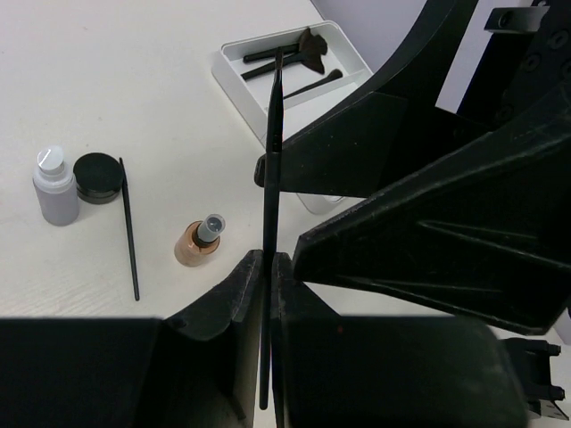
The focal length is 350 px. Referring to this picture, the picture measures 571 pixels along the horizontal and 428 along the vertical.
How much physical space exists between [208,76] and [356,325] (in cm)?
51.8

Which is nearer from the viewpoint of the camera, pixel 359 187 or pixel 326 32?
pixel 359 187

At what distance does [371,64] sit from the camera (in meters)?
0.70

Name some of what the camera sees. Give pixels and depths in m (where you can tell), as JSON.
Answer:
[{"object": "black jar", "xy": [98, 177], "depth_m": 0.342}, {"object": "grey-clear bottle", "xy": [53, 186]}, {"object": "loose brush", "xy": [130, 230], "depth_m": 0.366}, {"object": "tan bottle", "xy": [200, 241], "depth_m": 0.336}, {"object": "thin black brush", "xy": [272, 161], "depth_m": 0.135}, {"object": "white compartmented tray", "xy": [234, 83], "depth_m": 0.471}]

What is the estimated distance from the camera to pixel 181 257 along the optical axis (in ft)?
1.21

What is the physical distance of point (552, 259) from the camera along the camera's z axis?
0.10 meters

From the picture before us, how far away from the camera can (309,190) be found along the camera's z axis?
0.517 feet

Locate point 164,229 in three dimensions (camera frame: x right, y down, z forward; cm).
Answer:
(-13.0, 1.1, 38.5)

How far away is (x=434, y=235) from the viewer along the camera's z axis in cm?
9.4

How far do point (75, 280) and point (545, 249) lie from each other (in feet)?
1.18

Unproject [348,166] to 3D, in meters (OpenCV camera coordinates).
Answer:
(0.030, -0.024, 0.156)

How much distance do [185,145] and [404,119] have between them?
1.102ft

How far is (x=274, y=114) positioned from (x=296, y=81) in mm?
479

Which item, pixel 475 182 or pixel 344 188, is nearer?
pixel 475 182

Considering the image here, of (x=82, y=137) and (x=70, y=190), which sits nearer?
(x=70, y=190)

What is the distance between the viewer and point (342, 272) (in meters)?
0.10

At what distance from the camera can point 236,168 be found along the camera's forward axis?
1.505ft

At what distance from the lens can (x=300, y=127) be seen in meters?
0.54
